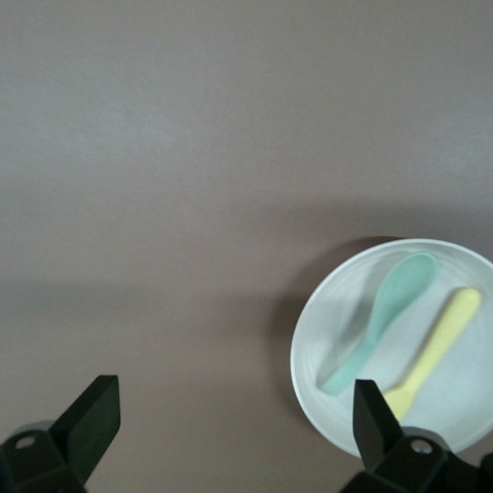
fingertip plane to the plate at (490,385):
7.1 in
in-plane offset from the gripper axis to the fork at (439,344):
right 6.4 in / down 1.4 in
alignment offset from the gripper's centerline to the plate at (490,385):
right 8.4 in / down 2.9 in
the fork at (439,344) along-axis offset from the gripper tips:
7.0 in
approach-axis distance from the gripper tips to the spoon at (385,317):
6.6 in
